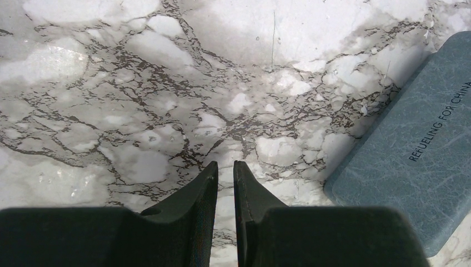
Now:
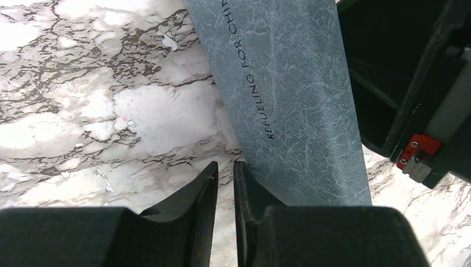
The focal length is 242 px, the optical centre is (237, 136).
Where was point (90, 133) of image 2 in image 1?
[304, 156]
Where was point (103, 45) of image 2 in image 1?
[333, 103]
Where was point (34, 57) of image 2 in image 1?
[301, 102]
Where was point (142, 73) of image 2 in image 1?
[344, 125]
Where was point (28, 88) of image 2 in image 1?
[290, 120]
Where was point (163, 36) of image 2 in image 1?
[362, 106]
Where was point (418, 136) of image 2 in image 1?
out of view
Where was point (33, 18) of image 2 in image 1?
[311, 80]
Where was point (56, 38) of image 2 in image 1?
[315, 93]
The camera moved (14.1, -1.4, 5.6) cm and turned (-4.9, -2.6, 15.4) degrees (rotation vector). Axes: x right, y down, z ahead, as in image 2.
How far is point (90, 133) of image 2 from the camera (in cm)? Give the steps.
Same point in image 1: (304, 156)
Lens distortion: small
Without the rotation = (304, 156) rotated by (4.9, 2.6, -15.4) degrees = (316, 115)
Shift in x = 316 - 90 = 226 px
Pixels from centre = 316 - 237 = 79 px
Depth = (focal length * move right - pixels from centre * move ahead) / shift = (242 * 14.1 - 79 * 5.6) / 226 = (3412.2 - 442.4) / 226 = 2969.8 / 226 = 13.1 cm
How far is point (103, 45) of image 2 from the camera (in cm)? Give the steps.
Same point in image 1: (333, 103)
Lens distortion: small
Without the rotation = (333, 103) rotated by (4.9, 2.6, -15.4) degrees = (332, 54)
Shift in x = 332 - 103 = 229 px
Pixels from centre = 332 - 237 = 95 px
Depth = (focal length * move right - pixels from centre * move ahead) / shift = (242 * 14.1 - 95 * 5.6) / 229 = (3412.2 - 532) / 229 = 2880.2 / 229 = 12.6 cm
